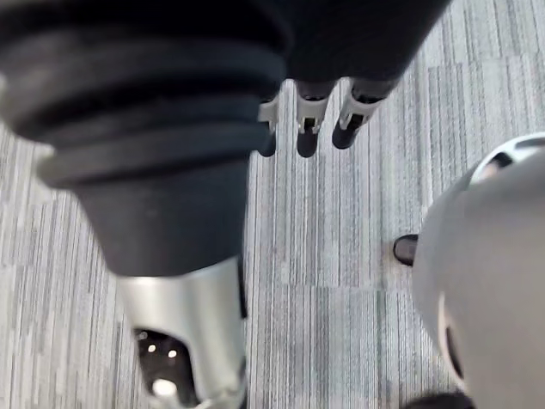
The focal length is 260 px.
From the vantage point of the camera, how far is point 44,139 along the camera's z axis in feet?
0.14

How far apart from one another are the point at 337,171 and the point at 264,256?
263 mm

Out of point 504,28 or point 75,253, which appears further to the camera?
point 75,253

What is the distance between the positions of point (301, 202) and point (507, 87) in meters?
0.46

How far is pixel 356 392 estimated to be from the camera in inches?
20.06

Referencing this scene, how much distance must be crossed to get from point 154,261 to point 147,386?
0.03 m

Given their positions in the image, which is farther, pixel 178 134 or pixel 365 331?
pixel 365 331

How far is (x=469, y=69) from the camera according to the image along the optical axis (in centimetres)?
54.0

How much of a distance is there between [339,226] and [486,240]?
1.423 feet

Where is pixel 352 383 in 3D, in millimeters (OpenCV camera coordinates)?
(161, 364, 515)

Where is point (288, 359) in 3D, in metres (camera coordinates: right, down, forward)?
(0.035, 0.346, 0.564)

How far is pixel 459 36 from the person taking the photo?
21.95 inches

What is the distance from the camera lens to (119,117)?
4.0 centimetres

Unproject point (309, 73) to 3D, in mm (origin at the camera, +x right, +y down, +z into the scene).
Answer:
(9, -31, 64)

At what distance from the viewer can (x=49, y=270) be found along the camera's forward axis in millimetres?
864

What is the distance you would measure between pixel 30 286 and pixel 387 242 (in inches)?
46.41

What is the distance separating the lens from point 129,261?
1.76 inches

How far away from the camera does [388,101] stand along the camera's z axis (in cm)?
58.4

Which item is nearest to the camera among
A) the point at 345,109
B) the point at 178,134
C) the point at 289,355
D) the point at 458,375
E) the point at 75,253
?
the point at 178,134

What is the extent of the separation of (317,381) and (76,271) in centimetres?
80.7

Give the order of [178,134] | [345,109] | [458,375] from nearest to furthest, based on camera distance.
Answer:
1. [178,134]
2. [345,109]
3. [458,375]

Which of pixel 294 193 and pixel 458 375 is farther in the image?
pixel 294 193

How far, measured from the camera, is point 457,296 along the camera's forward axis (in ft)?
0.52
